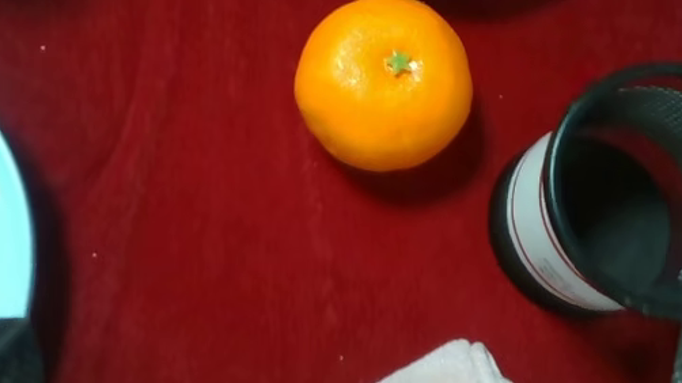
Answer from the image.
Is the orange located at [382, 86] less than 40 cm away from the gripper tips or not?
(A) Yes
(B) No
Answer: (A) Yes
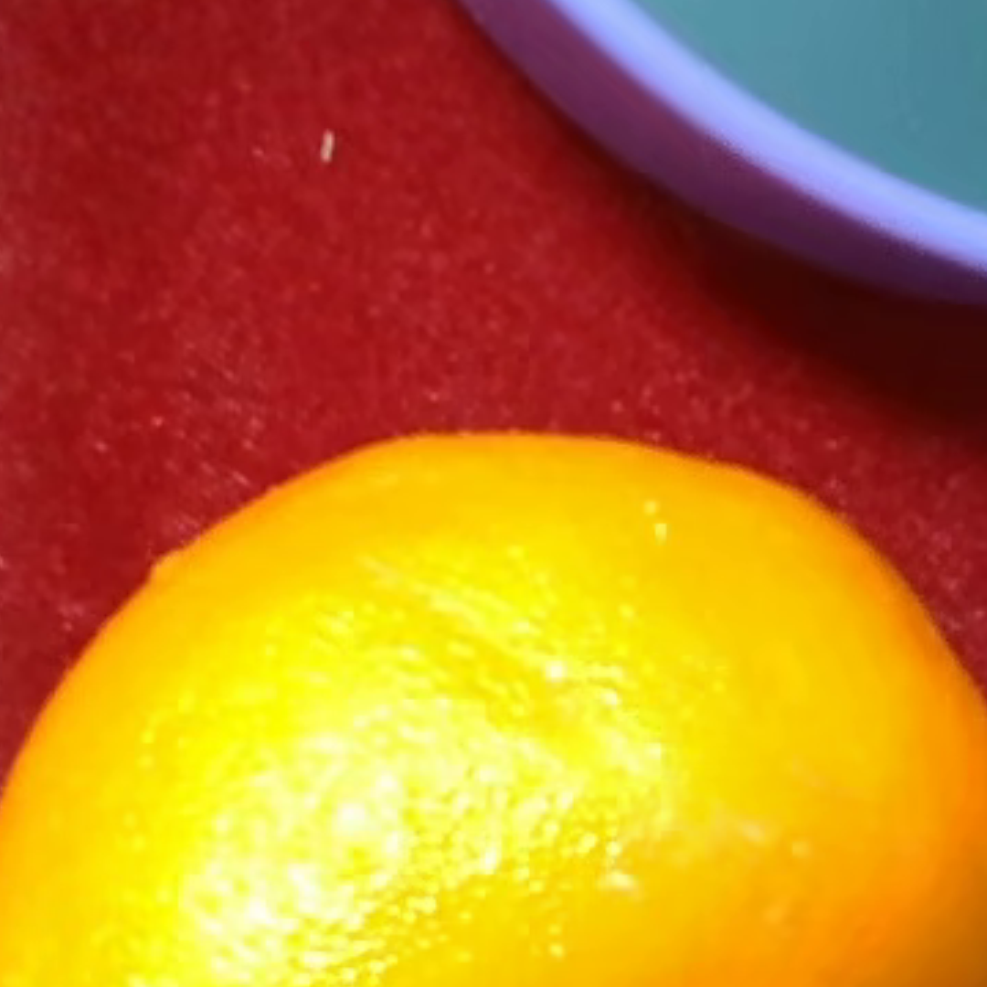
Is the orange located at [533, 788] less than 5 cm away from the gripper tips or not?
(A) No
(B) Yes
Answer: (B) Yes
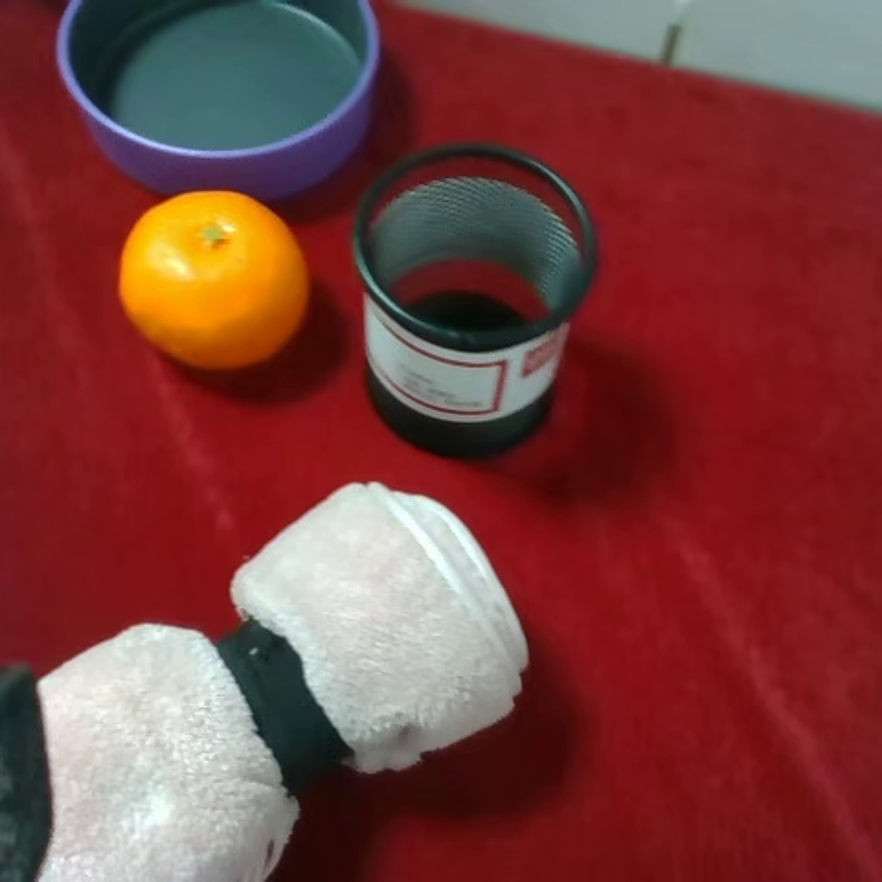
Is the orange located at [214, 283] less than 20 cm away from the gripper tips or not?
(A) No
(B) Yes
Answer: (A) No
